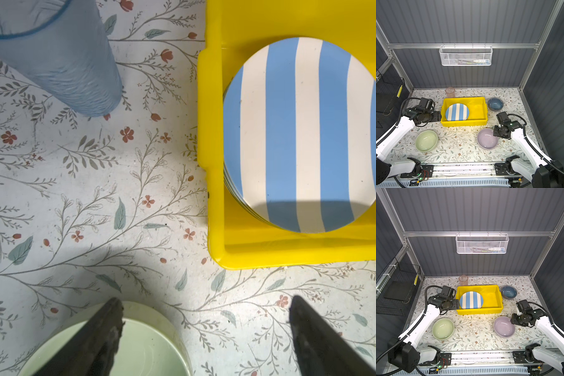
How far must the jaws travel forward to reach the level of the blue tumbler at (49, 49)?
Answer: 9.0 centimetres
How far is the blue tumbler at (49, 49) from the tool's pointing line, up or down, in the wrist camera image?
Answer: up by 10.1 centimetres
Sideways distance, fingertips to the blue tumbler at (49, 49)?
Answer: left by 9.2 centimetres
